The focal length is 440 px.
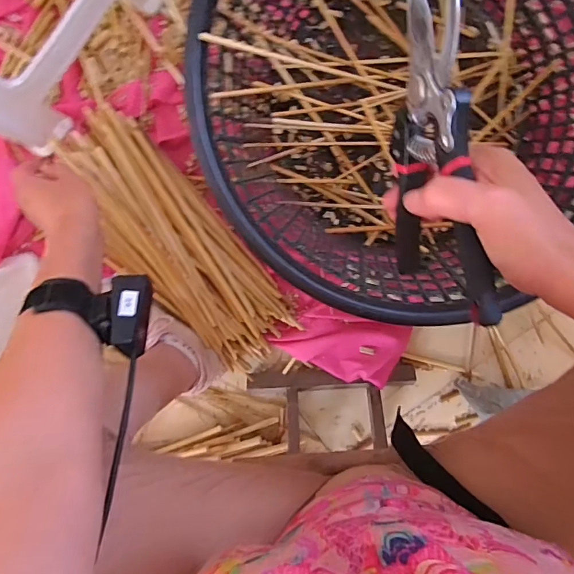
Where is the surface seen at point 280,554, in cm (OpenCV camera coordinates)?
(-0.1, 16.3, 28.5)

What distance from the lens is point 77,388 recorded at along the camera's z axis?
33.3 centimetres

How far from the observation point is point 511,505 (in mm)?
381

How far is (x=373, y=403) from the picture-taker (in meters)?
0.685

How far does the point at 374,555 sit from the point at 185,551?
158 mm

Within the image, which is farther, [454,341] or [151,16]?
[454,341]

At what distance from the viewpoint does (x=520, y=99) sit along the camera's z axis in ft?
1.942

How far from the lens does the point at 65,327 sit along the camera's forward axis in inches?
13.80

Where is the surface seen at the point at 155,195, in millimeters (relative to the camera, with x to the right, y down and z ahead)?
(-181, -133, 631)

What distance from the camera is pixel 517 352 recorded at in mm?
742

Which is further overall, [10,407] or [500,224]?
[10,407]

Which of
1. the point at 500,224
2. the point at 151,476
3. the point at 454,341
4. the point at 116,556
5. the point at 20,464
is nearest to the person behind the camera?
the point at 500,224

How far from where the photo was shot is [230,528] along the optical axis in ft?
1.304

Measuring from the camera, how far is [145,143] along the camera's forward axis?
2.042 feet

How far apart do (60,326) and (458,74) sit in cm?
56.7

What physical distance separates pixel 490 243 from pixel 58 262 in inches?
13.87

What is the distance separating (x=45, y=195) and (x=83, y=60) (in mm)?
280

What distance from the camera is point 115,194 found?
61.9 centimetres

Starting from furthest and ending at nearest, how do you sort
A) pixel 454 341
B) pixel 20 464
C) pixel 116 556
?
pixel 454 341 → pixel 116 556 → pixel 20 464

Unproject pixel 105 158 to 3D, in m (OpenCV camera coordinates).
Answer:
(-0.242, -0.178, 0.610)

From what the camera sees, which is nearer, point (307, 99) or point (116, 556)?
point (116, 556)

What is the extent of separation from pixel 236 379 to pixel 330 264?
0.304m

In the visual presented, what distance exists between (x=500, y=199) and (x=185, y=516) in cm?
35.0
